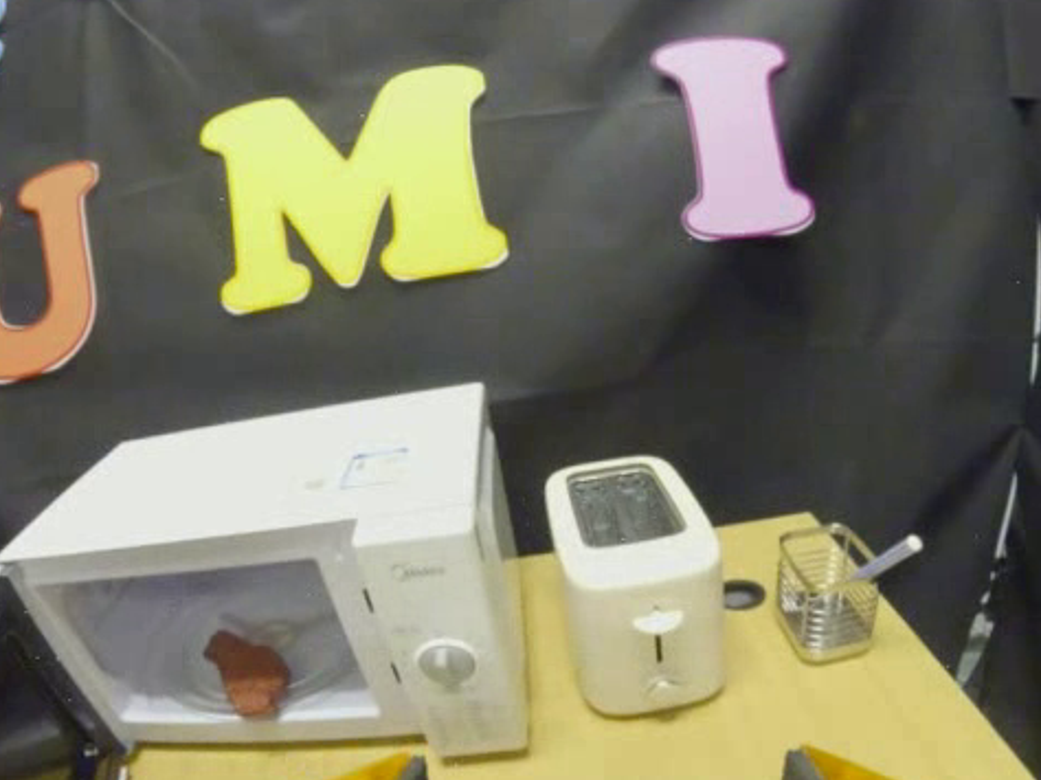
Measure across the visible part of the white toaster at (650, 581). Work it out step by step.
Actual size ≈ 12.0 cm
Edge pixels: (566, 596), (720, 569)
Size in the image = sqrt((720 - 566)^2 + (596 - 569)^2) = 156 px
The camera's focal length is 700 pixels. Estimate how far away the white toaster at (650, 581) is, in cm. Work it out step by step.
Depth = focal length * actual size / size in the image = 700 * 12.0 / 156 = 53.8 cm
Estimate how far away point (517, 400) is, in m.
0.87
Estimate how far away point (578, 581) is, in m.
0.53
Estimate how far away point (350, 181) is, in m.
0.74
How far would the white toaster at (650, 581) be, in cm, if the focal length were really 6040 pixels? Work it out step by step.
Depth = focal length * actual size / size in the image = 6040 * 12.0 / 156 = 464.6 cm
